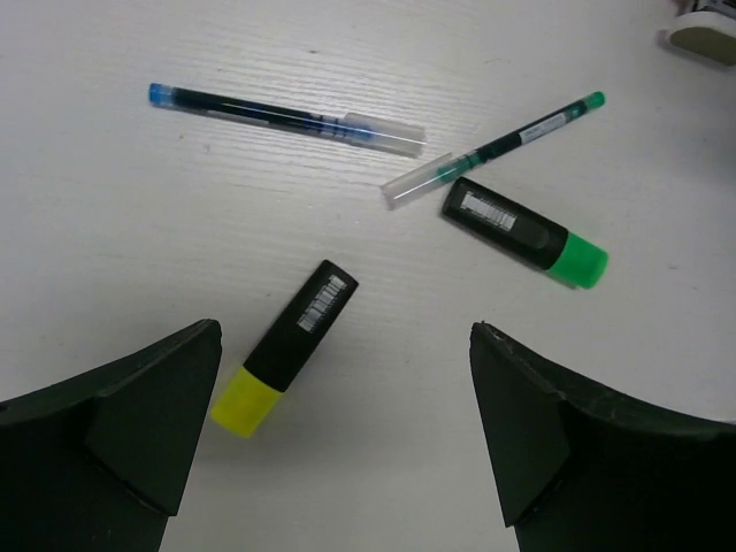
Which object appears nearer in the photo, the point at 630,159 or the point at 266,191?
the point at 266,191

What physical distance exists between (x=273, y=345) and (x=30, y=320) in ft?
0.403

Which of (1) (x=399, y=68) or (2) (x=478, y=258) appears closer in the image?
(1) (x=399, y=68)

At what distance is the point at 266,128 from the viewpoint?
0.235 m

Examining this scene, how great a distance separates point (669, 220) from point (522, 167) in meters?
0.112

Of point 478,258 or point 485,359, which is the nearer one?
point 485,359

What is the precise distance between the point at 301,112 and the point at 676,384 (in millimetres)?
306

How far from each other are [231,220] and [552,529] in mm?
201

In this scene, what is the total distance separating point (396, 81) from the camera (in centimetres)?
24.3

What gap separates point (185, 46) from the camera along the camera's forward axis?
0.222m

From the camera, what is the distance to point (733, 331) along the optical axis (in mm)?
313

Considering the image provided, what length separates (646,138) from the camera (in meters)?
0.278

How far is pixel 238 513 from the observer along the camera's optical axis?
263 millimetres

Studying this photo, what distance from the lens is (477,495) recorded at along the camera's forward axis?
0.292 m

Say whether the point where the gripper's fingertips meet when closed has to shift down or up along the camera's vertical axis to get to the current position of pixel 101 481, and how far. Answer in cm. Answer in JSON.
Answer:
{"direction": "down", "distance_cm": 2.1}

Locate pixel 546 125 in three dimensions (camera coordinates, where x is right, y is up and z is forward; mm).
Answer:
(107, 88, 257)

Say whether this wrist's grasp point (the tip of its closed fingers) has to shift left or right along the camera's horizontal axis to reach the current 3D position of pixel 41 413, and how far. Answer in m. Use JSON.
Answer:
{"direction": "left", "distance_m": 0.046}

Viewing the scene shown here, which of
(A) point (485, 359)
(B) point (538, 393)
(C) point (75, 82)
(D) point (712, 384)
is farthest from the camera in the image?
(D) point (712, 384)

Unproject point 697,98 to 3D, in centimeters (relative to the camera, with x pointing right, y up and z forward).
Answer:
(21.2, 11.4, 28.1)

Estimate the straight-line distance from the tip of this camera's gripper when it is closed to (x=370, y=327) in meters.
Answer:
0.113

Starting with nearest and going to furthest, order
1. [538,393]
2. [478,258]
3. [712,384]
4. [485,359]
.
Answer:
[538,393], [485,359], [478,258], [712,384]

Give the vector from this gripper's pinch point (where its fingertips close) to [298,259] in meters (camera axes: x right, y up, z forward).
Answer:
(-0.028, 0.028, 0.098)

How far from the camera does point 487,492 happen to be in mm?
294

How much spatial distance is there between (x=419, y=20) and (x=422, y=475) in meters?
0.266

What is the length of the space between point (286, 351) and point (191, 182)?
3.96 inches

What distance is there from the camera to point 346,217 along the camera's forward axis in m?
0.249

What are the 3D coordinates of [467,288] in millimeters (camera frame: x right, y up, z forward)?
(64, -5, 269)
